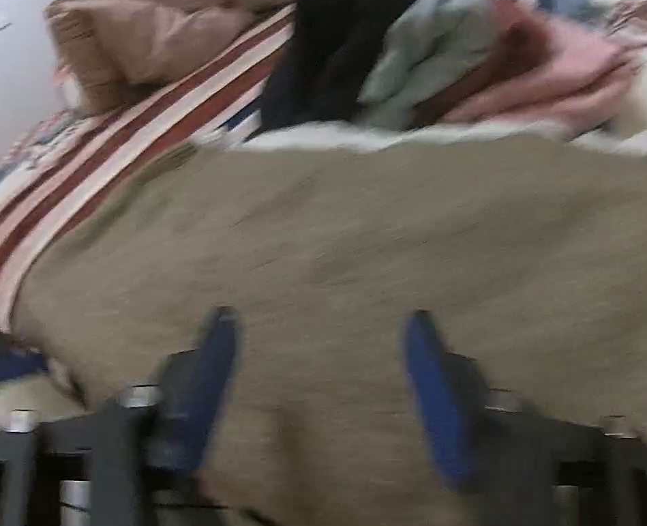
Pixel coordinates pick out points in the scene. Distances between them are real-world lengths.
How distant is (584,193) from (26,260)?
1.804 ft

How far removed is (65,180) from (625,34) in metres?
0.82

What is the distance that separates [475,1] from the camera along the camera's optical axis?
0.829 ft

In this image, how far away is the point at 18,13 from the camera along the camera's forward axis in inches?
62.95

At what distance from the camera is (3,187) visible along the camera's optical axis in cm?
66.2

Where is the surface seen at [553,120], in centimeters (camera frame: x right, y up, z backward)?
(17.3, 10.2, -26.7)

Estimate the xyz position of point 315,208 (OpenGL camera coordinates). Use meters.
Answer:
(-0.005, 0.031, -0.236)

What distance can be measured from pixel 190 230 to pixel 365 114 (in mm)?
169

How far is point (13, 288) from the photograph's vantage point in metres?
0.40

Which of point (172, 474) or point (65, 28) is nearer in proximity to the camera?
point (172, 474)

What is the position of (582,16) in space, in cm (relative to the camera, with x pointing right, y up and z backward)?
(37.2, 33.5, -43.4)

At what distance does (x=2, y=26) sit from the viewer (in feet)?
5.06

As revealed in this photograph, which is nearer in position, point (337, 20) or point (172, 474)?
point (172, 474)

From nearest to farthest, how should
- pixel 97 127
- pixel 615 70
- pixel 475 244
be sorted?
pixel 475 244 < pixel 615 70 < pixel 97 127

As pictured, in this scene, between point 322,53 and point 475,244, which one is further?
point 322,53

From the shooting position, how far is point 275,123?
365 mm

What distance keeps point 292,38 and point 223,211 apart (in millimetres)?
179

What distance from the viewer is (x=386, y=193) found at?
22.5cm

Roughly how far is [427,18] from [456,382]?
27.3 cm

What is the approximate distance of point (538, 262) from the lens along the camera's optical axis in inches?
6.38

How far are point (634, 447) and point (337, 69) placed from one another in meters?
0.33

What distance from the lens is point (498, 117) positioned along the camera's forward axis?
0.29m

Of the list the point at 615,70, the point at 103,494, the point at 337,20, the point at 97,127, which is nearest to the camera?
the point at 103,494
